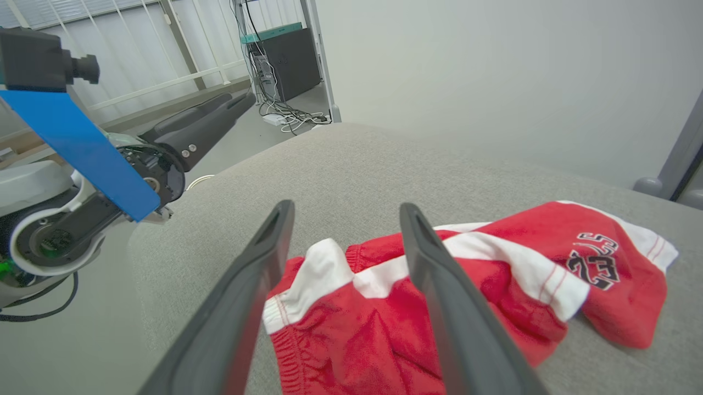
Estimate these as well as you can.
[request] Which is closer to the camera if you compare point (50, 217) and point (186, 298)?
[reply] Point (50, 217).
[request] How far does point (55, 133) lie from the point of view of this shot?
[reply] About 11.6 cm.
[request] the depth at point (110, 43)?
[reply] About 221.9 cm.
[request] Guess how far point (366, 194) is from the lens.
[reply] About 35.8 cm.
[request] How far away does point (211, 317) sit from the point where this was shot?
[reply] About 6.1 cm.
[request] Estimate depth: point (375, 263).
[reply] About 22.7 cm.
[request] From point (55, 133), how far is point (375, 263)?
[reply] About 21.0 cm.
